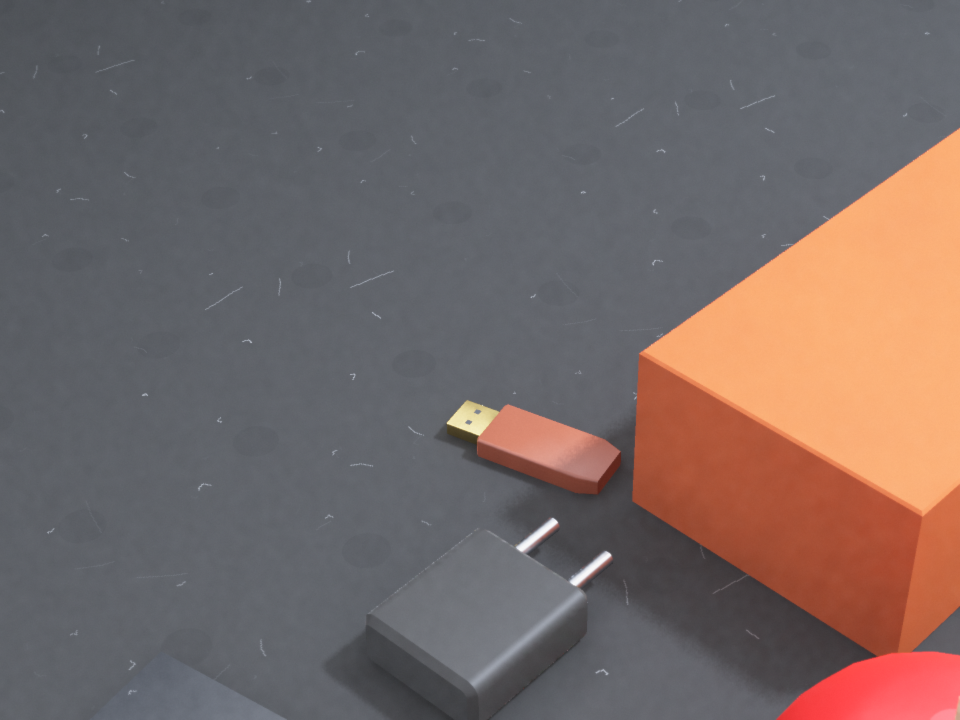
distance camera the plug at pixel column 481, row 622 ~48.1 centimeters
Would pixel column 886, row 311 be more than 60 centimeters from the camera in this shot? nope
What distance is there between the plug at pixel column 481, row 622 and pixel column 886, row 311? ~14.0 centimeters
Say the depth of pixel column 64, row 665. ~49.6 centimeters
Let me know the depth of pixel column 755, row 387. ~49.1 centimeters
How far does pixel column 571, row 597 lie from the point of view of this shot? ~48.8 centimeters
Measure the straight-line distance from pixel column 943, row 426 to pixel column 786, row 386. ~4.1 centimeters
